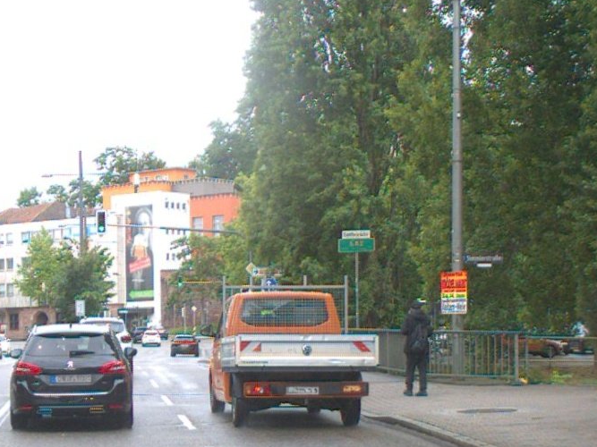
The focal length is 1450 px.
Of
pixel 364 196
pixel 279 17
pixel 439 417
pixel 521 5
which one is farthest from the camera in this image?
pixel 279 17

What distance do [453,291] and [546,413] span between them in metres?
11.3

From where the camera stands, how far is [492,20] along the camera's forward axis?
36664 mm

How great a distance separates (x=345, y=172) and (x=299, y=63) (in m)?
4.72

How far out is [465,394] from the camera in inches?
980

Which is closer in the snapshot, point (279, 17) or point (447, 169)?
point (447, 169)

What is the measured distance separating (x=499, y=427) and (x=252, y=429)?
11.0 ft

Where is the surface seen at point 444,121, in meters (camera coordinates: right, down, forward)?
(3.53, -2.38, 36.32)

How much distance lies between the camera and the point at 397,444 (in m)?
17.1

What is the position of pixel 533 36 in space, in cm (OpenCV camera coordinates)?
(479, -365, 3085)

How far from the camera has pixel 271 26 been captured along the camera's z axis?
207 ft

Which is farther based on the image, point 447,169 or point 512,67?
point 447,169

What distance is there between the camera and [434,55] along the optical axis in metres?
33.6

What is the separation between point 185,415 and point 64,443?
5544mm

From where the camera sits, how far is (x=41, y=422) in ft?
69.5

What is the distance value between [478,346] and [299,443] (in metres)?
16.1

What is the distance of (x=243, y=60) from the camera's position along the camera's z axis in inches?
2509

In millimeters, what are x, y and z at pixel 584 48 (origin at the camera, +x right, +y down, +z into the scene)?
(5728, -3356, 30444)

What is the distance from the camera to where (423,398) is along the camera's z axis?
24.7 metres

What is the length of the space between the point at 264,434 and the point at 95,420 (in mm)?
3813

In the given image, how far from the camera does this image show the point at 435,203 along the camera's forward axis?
1303 inches

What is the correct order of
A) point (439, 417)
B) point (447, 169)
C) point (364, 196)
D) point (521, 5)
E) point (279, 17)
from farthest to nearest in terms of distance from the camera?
point (279, 17), point (364, 196), point (447, 169), point (521, 5), point (439, 417)

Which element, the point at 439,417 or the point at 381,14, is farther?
the point at 381,14
